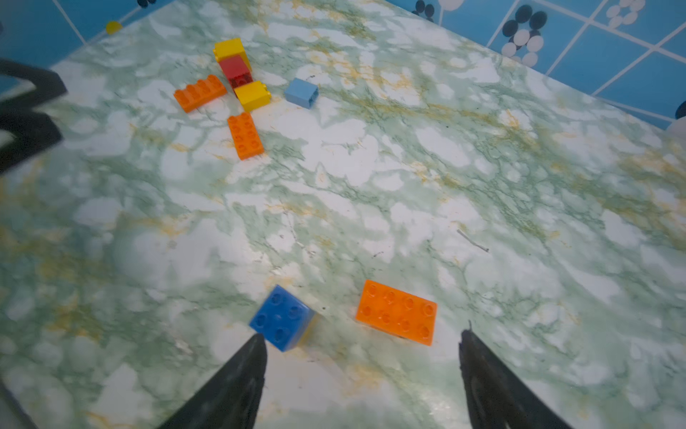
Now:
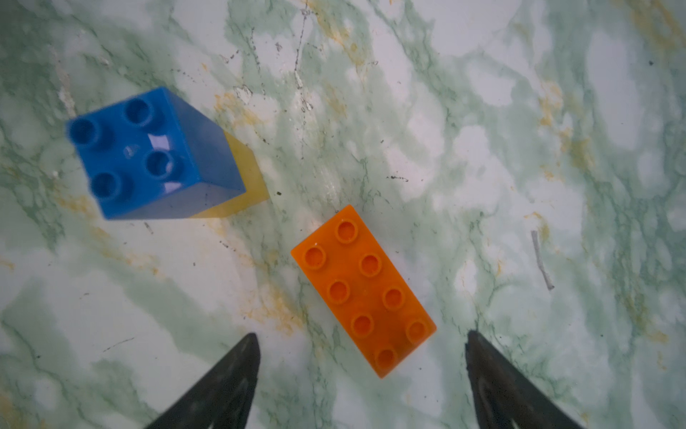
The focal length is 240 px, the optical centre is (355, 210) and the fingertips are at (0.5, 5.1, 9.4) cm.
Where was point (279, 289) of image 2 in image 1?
[355, 363]
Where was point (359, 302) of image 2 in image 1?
[397, 317]
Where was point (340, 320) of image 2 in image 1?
[394, 332]
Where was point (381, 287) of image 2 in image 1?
[401, 303]
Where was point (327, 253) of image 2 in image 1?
[370, 305]
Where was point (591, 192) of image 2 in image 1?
[468, 193]
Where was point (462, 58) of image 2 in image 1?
[369, 180]
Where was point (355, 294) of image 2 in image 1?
[392, 315]
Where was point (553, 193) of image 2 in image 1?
[452, 206]
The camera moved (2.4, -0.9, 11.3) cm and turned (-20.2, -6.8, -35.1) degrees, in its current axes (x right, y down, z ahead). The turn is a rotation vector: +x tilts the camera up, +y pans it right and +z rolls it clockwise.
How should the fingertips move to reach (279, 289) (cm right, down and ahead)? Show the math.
Same point in image 1: (355, 363)
Lens distortion: small, but non-square pixels can throw off triangulation
Estimated depth ≈ 15.4 cm
Right of the camera ≈ -5.0 cm
Down from the camera ≈ 4.8 cm
From the fingertips = (right, down, depth) - fingertips = (-5.0, 4.8, 15.4) - (0.5, 5.1, 9.4) = (-5.5, -0.3, 6.0) cm
Between the fingers? no
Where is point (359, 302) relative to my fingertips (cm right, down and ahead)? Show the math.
Same point in image 1: (397, 317)
Lens distortion: small
Without the rotation = (397, 317) rotated by (20.2, 6.8, 35.1) degrees = (380, 244)
Disparity in y = 244 - 302 = -58 px
Pixels from centre = 244 - 210 = 34 px
Depth = (focal length · move down - pixels from centre · move ahead) / disparity = (240 · (-0.9) - 34 · 11.3) / (-58) = (-216 - 384.2) / (-58) = -600.2 / (-58) = 10.3 cm
Right of the camera ≈ 0.2 cm
Down from the camera ≈ 3.7 cm
From the fingertips = (right, down, depth) - fingertips = (0.2, 3.7, 10.3) - (0.5, 5.1, 9.4) = (-0.3, -1.4, 0.9) cm
Between the fingers? maybe
